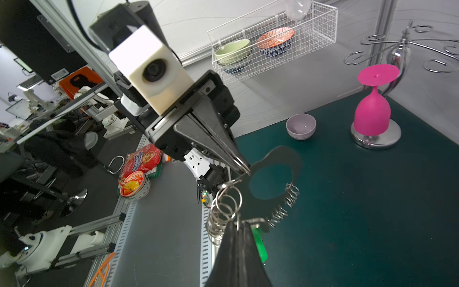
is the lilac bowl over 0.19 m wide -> no
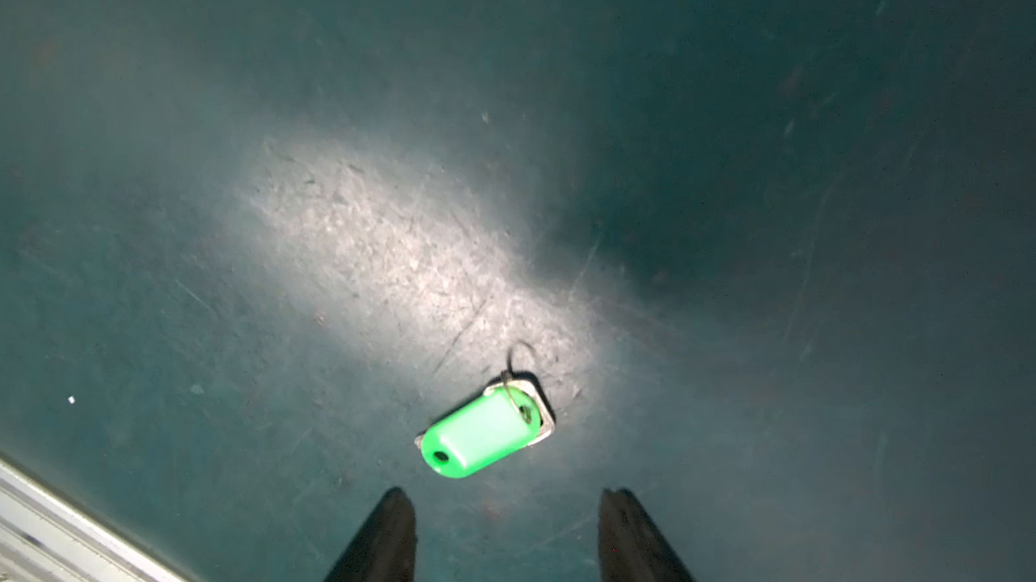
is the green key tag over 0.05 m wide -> no
